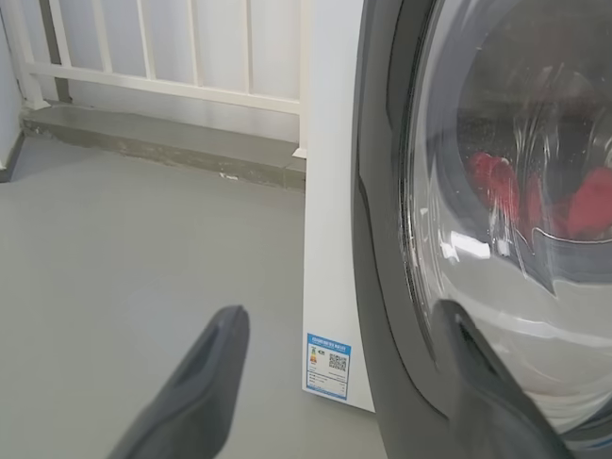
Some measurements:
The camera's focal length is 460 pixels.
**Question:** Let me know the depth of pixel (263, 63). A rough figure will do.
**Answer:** 50 inches

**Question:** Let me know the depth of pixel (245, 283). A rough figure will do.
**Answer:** 36 inches

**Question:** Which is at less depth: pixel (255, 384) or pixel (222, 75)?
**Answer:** pixel (255, 384)

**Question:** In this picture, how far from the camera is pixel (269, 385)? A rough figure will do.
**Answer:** 27 inches

